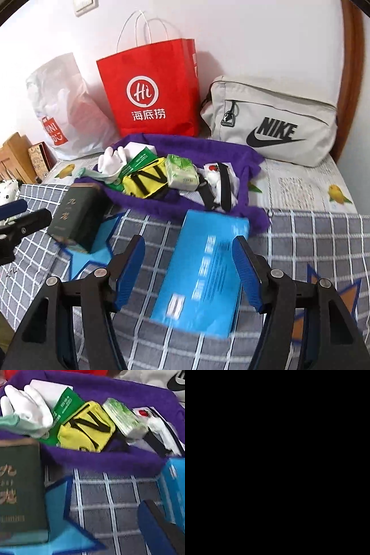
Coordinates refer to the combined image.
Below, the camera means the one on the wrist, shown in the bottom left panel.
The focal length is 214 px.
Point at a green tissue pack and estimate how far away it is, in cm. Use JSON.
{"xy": [122, 416], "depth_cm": 33.4}
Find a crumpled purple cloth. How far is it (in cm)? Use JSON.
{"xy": [107, 461], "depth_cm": 29.4}
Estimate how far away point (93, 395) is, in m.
0.43
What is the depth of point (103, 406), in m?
0.35
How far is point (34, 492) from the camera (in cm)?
22.0
